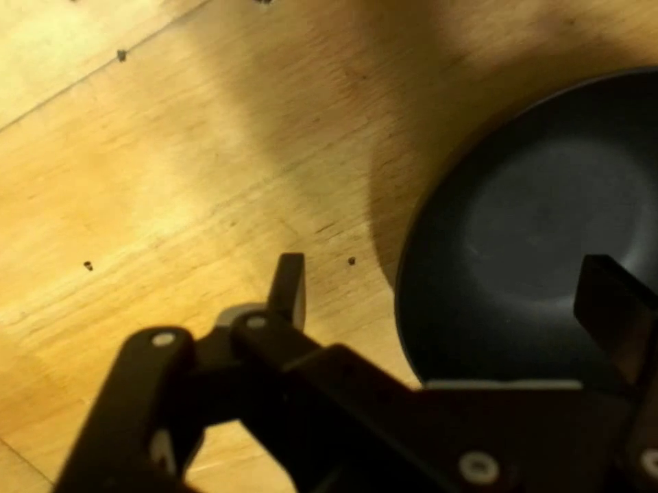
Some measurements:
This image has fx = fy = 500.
Operator: I need to know: is the surface at 283,161 over 10 centimeters from the camera? Return a boolean.
Robot: true
Operator: In this picture, how far from the camera is the surface at 379,346 (centimetres)?
Robot: 28.5 centimeters
Operator: Quick one: the surface at 99,346 or the surface at 141,418, which is farther out from the camera?
Robot: the surface at 99,346
Operator: Of the two, the surface at 575,70 and the surface at 187,257, which one is farther back?
Robot: the surface at 187,257
Operator: Not the pixel distance, the real one: how far is the surface at 141,418 from the surface at 283,161 (centimetres)?
Robot: 17.2 centimeters
